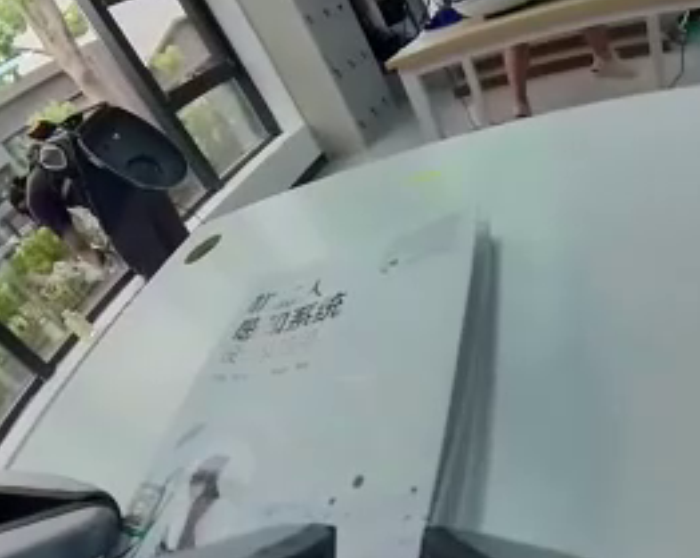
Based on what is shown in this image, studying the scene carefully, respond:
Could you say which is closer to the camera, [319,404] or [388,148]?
[319,404]

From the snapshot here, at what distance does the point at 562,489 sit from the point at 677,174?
0.699 ft

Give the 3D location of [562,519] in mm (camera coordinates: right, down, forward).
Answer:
(67, 75, 103)

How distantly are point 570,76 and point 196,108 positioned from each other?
2.794 meters

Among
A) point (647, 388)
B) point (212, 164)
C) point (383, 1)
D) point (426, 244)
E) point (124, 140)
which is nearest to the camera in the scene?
point (647, 388)

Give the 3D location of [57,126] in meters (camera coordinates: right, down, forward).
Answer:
(-1.232, -0.669, 1.497)

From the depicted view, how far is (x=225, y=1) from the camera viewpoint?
2823 mm

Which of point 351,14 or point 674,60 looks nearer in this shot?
point 674,60

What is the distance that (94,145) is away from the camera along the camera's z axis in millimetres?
1463

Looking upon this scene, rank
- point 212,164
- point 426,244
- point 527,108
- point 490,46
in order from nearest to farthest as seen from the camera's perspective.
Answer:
point 426,244 → point 490,46 → point 527,108 → point 212,164

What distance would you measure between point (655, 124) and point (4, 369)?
2.470m

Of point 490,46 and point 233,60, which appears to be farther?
point 233,60

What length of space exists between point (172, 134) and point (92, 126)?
1206 mm

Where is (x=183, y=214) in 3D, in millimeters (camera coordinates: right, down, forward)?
(-1147, -455, 2710)

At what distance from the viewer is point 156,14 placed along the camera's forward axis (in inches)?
102.99

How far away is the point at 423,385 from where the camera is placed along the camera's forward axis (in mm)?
144

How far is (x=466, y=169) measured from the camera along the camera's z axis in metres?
0.334

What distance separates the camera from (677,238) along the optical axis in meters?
0.168

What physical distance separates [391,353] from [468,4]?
140.1cm

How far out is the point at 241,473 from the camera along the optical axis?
16.8 cm

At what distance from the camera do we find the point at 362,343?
174mm

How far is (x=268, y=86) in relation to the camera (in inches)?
127.04

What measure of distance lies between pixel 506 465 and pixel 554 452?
1.8 centimetres
